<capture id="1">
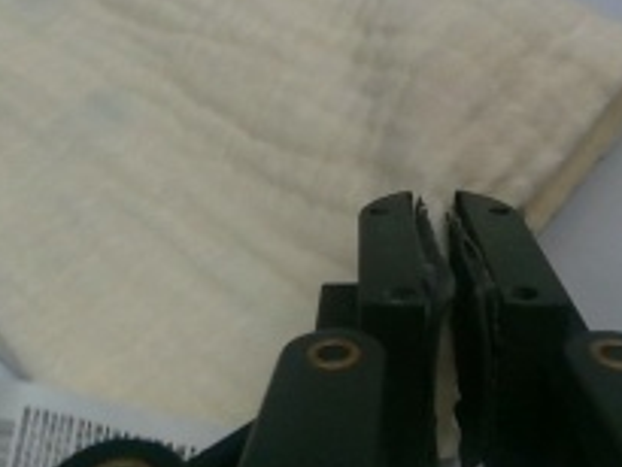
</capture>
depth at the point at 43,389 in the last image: 4.6 inches
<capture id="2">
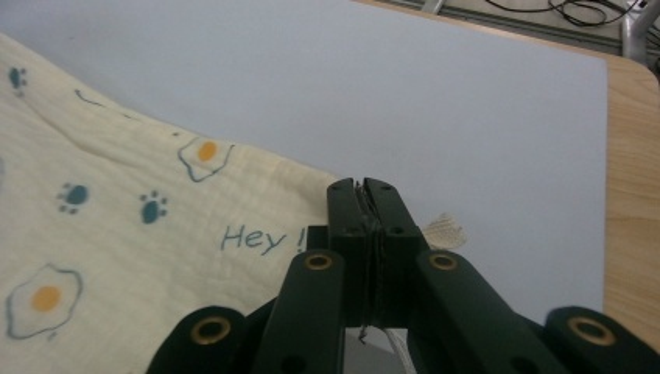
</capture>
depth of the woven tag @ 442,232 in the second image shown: 6.2 inches
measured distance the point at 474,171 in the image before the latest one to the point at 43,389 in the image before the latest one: 3.4 inches
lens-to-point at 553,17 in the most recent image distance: 54.0 inches
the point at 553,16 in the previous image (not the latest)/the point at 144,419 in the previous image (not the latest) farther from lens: the point at 553,16 in the previous image (not the latest)
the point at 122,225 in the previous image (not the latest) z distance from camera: 5.8 inches
